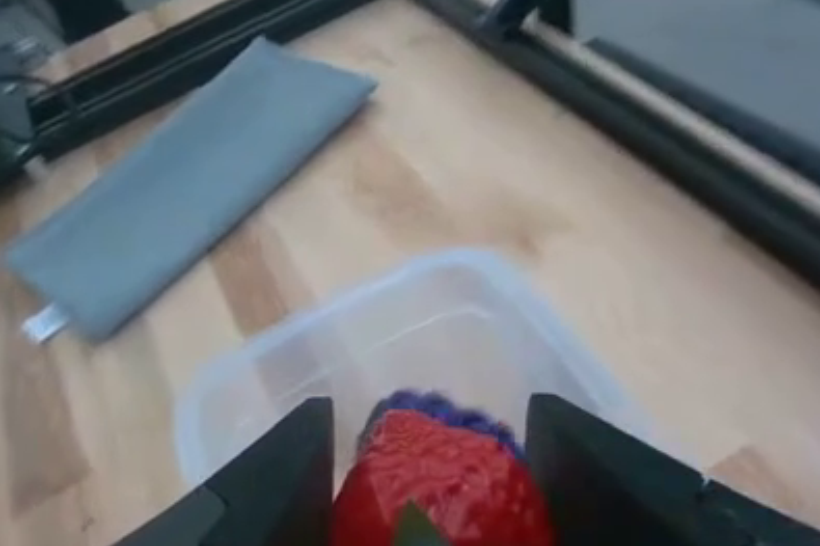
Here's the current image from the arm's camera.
- You're trying to reach the flat grey lid. Move left or right?
- left
- By how much should the gripper move forward to bring its tips level with the flat grey lid?
- 332 millimeters
